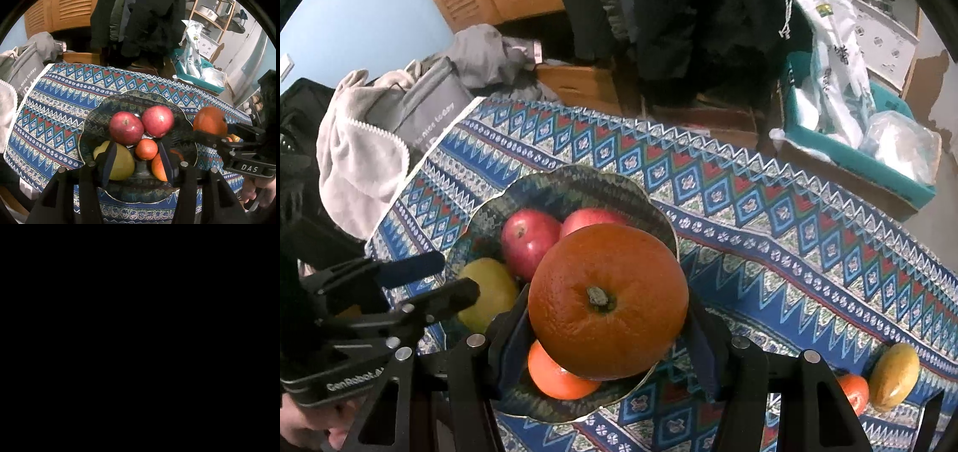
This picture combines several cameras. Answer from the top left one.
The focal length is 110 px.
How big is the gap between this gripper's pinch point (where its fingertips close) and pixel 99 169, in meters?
0.07

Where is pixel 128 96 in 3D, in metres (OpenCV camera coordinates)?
(-0.024, -0.050, 0.268)

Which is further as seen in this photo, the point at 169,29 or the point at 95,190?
the point at 169,29

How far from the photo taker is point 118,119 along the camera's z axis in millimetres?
198

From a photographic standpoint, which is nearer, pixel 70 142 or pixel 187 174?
pixel 187 174

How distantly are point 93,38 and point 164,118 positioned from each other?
20.71 inches

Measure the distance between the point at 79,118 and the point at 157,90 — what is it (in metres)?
0.24

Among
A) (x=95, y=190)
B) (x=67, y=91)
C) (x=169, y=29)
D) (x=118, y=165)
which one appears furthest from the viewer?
(x=169, y=29)

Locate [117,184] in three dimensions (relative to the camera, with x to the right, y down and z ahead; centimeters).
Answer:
(-3.8, 13.2, 16.9)

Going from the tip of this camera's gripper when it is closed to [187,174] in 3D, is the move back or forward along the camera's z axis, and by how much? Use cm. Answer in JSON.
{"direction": "back", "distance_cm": 7.0}

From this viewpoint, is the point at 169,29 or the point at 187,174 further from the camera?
the point at 169,29

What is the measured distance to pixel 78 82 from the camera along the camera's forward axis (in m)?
0.27

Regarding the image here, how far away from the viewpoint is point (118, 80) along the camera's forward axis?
0.30m

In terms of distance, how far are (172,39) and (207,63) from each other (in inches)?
15.28

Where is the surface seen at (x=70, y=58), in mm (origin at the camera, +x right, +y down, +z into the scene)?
(-508, -436, 592)

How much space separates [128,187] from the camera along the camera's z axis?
176mm

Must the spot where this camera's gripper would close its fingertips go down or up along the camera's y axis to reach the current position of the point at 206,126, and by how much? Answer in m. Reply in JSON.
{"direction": "up", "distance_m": 0.021}

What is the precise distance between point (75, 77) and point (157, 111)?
268mm

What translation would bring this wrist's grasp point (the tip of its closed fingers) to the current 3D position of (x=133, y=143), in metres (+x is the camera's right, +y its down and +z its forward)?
(-0.008, 0.021, 0.077)

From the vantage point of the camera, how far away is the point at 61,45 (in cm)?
49.5

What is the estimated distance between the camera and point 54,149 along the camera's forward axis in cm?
18.6

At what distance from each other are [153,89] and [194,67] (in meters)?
0.36

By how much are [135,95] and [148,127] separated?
0.10m

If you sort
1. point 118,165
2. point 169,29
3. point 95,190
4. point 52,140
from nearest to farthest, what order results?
point 95,190 < point 118,165 < point 52,140 < point 169,29

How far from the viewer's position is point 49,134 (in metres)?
0.20

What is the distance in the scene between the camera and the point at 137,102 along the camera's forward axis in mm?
275

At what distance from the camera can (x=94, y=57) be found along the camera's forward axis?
594mm
